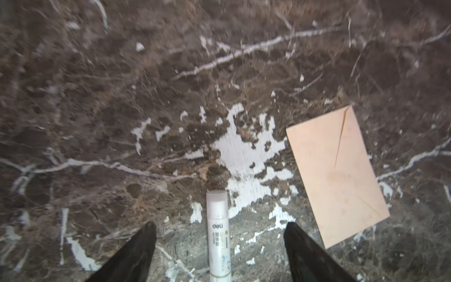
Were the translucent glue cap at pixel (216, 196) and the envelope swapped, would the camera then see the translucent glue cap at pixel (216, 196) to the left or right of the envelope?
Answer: right
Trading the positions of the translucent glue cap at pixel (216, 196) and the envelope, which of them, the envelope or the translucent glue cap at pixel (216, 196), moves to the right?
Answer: the translucent glue cap
